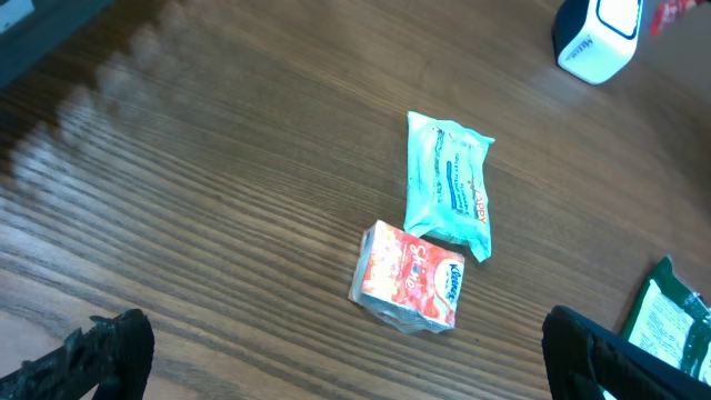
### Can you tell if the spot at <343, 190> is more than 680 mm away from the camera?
No

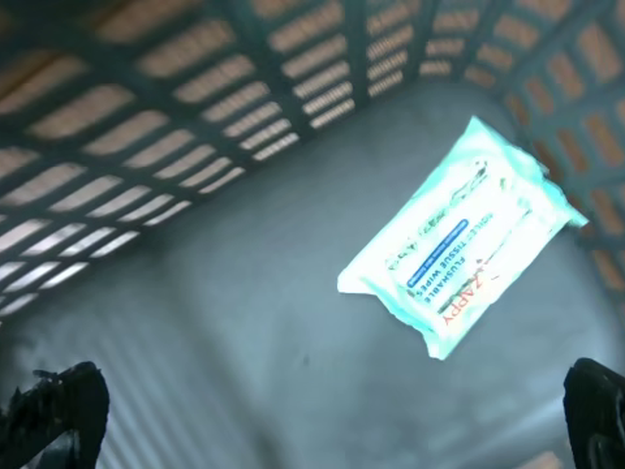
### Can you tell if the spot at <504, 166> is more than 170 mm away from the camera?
Yes

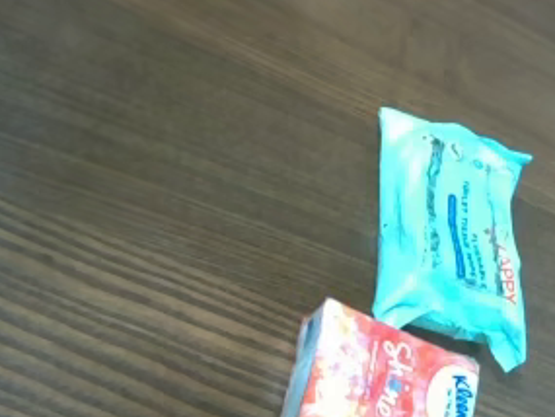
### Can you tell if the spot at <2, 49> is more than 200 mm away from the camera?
Yes

